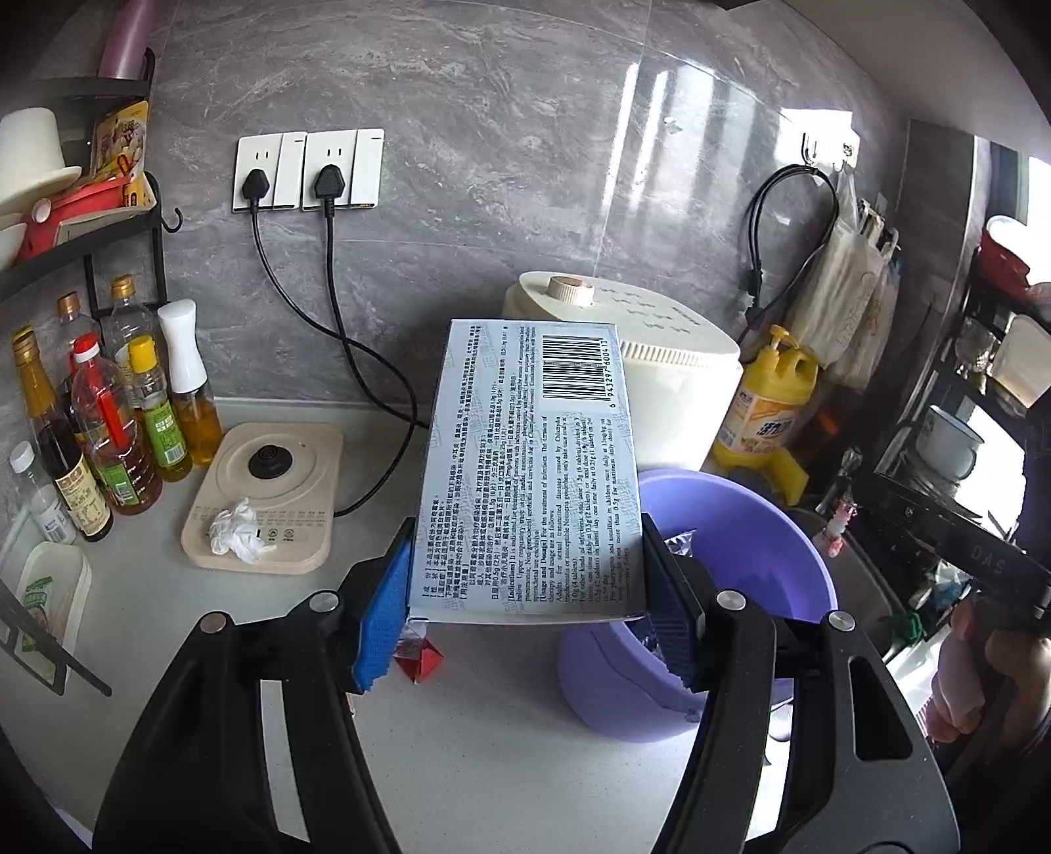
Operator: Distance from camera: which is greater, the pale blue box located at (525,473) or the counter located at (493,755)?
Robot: The counter is farther.
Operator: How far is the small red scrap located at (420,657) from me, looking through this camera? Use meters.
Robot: Close to 0.265 m.
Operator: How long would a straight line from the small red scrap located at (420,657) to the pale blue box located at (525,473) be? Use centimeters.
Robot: It's about 24.5 cm.
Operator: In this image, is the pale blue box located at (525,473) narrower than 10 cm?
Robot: yes
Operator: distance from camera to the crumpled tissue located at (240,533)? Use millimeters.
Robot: 292 mm.
